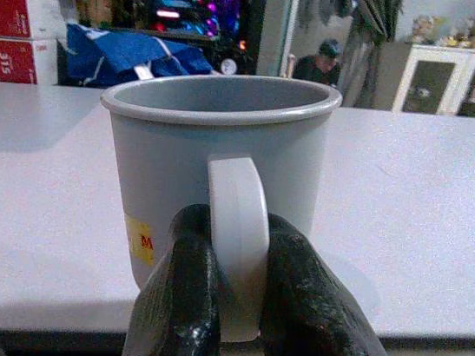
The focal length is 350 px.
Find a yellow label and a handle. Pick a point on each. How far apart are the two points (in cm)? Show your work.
Yellow label: at (139, 234), depth ≈ 13.1 cm
Handle: at (237, 200), depth ≈ 7.4 cm
Offset across the image ≈ 3.3 cm
Depth offset = 13.1 - 7.4 = 5.7 cm
Straight-line distance = √(offset across the image² + depth offset²) = √(3.3² + 5.7²) = 6.6 cm
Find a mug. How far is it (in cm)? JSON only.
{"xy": [232, 143], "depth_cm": 9.5}
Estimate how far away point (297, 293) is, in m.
0.06
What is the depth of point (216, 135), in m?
0.09
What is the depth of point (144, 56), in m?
0.89
